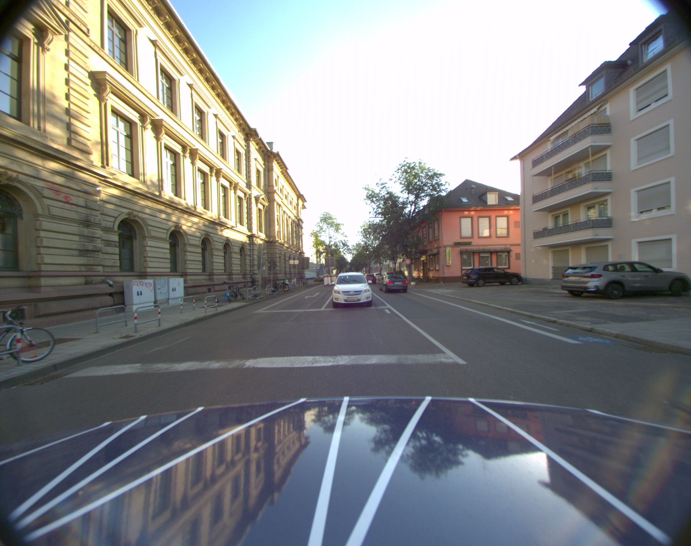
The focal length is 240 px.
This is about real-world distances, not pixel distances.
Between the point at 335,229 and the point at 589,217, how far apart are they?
127ft

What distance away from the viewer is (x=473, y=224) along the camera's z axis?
27.1 metres

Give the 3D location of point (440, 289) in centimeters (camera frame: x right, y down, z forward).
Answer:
(820, 121, 2125)

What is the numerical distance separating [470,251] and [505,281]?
754 centimetres

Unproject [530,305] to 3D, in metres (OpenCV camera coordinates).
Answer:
(8.22, 1.33, 10.85)

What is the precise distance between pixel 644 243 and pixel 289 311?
18304mm

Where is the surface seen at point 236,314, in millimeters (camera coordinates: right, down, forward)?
(-5212, 1812, 11419)

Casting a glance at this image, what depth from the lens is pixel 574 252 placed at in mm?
16254

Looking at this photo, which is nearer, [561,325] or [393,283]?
[561,325]

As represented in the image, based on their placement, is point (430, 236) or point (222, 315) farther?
point (430, 236)

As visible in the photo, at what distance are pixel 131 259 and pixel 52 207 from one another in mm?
4203

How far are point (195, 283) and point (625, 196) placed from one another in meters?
25.5

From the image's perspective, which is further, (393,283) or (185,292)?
(393,283)

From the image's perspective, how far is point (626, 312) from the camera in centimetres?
836

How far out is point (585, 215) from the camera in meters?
15.5

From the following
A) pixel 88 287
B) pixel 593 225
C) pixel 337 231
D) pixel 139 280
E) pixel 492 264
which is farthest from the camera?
pixel 337 231

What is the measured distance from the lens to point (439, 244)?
1084 inches

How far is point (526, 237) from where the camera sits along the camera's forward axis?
20655 millimetres

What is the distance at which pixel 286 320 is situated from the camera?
9.46 metres

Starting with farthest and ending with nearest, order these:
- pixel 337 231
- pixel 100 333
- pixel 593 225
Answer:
pixel 337 231, pixel 593 225, pixel 100 333

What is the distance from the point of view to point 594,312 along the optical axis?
8.67 meters

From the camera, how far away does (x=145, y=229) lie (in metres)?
12.1

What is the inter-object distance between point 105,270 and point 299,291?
1572 cm
